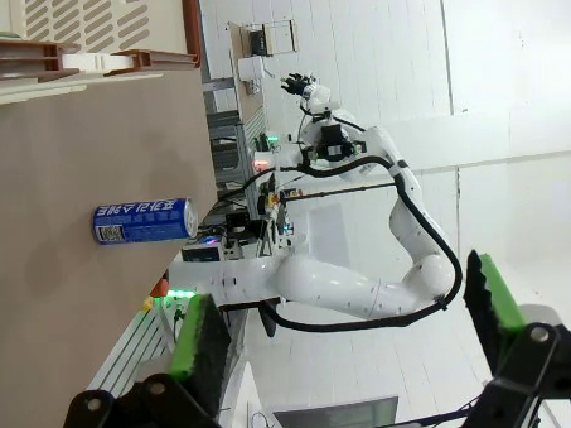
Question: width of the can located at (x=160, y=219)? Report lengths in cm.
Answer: 4.9

